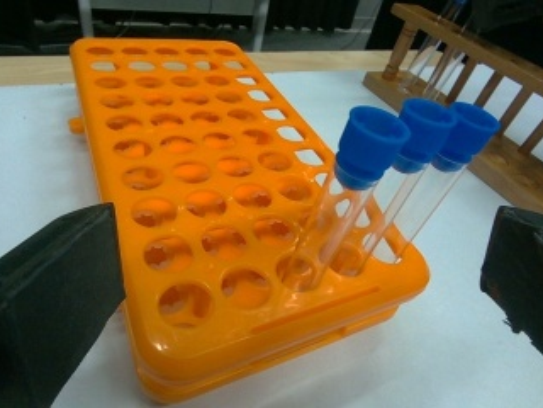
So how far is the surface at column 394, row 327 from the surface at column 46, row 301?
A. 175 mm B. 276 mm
A.

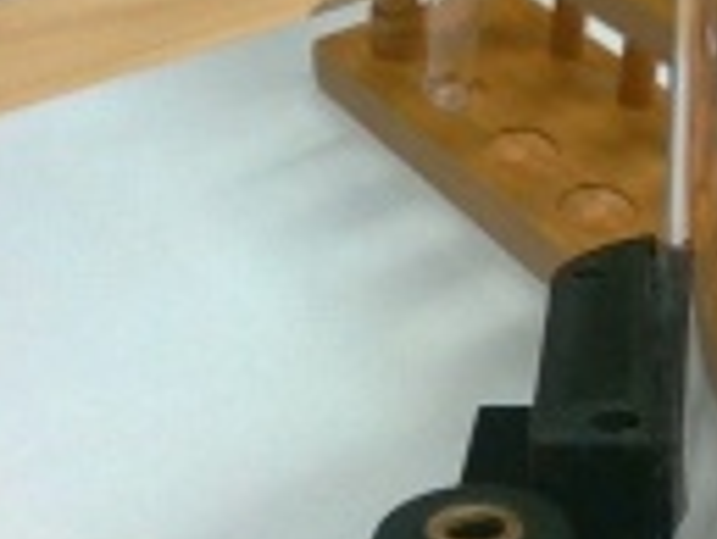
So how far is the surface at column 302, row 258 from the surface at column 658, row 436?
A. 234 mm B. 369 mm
A.

